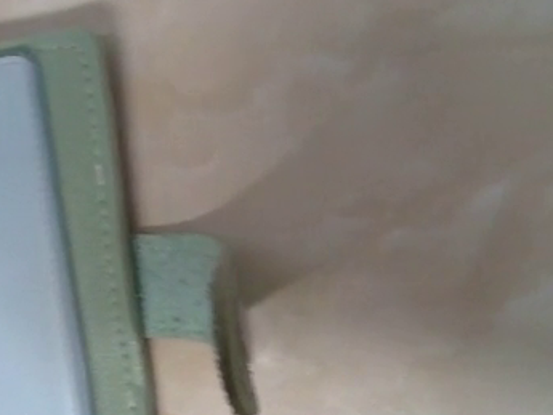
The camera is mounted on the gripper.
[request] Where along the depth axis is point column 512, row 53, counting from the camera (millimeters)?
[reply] approx. 105 mm
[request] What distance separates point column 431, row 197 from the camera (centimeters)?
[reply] approx. 11.1 cm
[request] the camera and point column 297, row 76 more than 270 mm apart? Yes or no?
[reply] no
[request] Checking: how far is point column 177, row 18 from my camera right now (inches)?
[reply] approx. 4.7 in
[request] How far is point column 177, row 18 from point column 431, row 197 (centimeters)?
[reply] approx. 5.6 cm
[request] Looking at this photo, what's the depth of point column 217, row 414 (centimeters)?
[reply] approx. 12.7 cm
